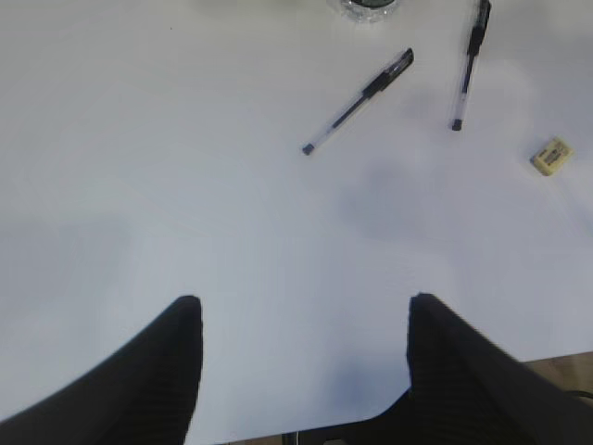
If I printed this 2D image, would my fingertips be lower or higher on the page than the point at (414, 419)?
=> higher
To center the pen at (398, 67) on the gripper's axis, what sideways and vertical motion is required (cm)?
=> 9.4 cm to the right, 4.0 cm up
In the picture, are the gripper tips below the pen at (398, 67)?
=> yes
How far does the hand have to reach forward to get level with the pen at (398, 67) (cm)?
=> 36.0 cm
